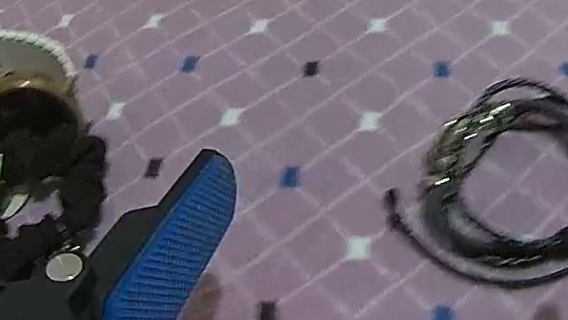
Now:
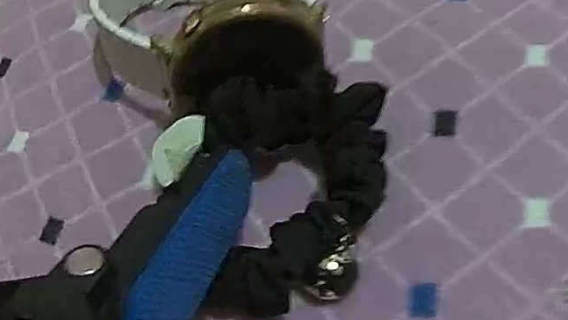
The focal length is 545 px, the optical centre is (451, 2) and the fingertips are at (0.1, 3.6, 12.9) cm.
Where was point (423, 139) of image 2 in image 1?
[137, 179]
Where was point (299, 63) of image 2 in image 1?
[55, 122]
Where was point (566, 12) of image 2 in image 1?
[268, 80]
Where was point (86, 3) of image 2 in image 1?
out of view
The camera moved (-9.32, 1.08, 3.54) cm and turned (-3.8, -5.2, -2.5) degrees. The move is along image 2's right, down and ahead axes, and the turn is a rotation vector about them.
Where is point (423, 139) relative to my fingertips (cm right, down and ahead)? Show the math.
In image 1: (137, 179)
Lens distortion: too large to triangulate
Depth ≈ 14.4 cm
Right of the camera = (x - centre x) · depth / focal length = (423 - 451) · 14.4 / 545 = -0.7 cm
Down from the camera = (y - centre y) · depth / focal length = (139 - 2) · 14.4 / 545 = 3.6 cm
Offset = (right, down, depth) - fingertips = (-0.7, 3.6, 14.4) - (0.1, 3.6, 12.9) = (-0.8, 0.0, 1.5) cm
If I closed now, would that point be between the fingertips? maybe
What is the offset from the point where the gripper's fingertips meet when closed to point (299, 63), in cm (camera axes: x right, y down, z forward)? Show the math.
In image 1: (55, 122)
Lens distortion: too large to triangulate
Depth ≈ 13.9 cm
Right of the camera = (x - centre x) · depth / focal length = (299 - 451) · 13.9 / 545 = -3.9 cm
Down from the camera = (y - centre y) · depth / focal length = (63 - 2) · 13.9 / 545 = 1.6 cm
Offset = (right, down, depth) - fingertips = (-3.9, 1.6, 13.9) - (0.1, 3.6, 12.9) = (-4.0, -2.0, 1.0) cm
If I closed now, would that point be between the fingertips? maybe
